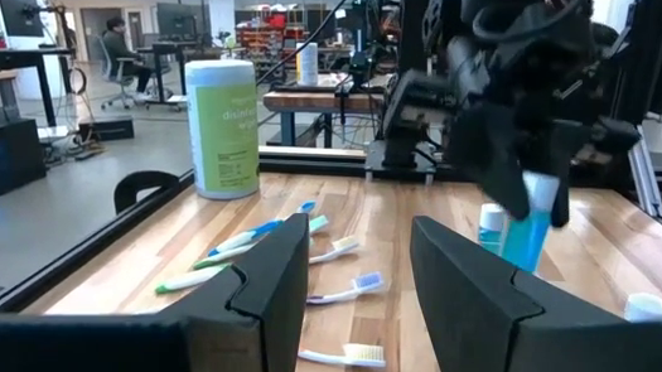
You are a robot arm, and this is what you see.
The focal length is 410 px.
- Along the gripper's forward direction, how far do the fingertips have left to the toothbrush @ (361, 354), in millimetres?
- 209 mm from the fingertips.
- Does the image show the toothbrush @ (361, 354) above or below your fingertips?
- The toothbrush @ (361, 354) appears below the fingertips in the image.
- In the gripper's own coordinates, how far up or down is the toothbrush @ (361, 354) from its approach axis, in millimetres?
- For the arm to point straight at the toothbrush @ (361, 354), its up/down shift in the gripper frame is 245 mm down.
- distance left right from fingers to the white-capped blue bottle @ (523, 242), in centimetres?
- 14.1 cm right to line up with the white-capped blue bottle @ (523, 242).
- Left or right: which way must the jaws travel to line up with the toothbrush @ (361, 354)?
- Right, I think.
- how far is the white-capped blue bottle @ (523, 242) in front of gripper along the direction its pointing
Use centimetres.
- 17.4 cm more.
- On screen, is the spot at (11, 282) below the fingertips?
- Yes.
